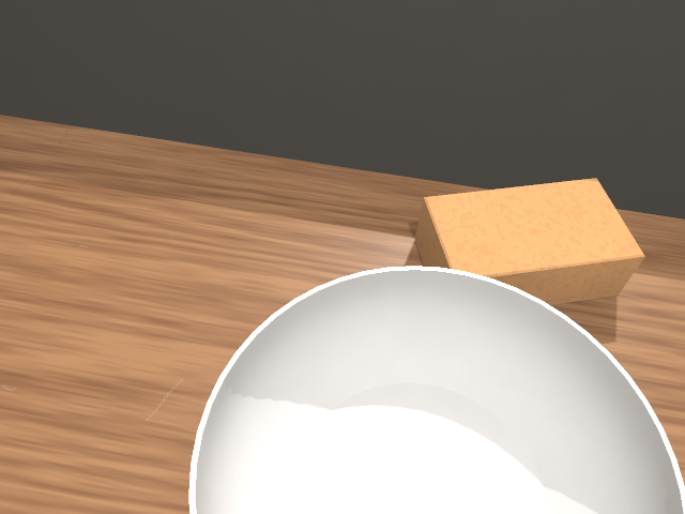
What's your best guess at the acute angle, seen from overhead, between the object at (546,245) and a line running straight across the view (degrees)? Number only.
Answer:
11
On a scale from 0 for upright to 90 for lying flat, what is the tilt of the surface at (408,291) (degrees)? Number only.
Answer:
12
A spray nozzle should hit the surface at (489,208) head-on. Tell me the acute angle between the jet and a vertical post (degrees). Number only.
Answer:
0
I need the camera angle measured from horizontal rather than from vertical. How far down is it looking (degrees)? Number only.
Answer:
52
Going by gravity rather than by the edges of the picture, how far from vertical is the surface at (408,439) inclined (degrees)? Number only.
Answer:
90
